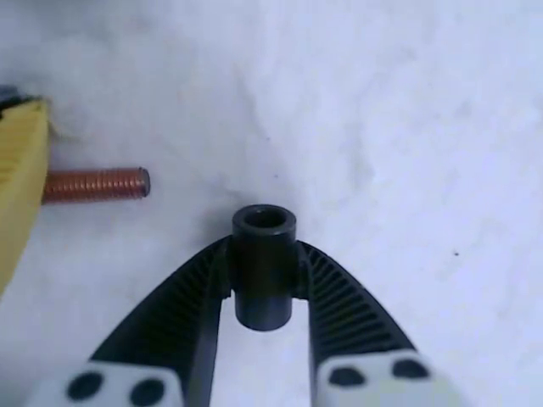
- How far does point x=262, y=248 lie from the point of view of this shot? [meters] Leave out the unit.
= 0.110
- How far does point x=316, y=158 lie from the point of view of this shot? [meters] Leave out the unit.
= 0.122
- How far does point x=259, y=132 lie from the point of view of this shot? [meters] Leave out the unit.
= 0.119
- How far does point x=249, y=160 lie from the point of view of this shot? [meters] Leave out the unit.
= 0.121
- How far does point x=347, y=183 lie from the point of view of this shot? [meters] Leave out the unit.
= 0.125
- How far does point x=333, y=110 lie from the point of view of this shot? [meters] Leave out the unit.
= 0.117
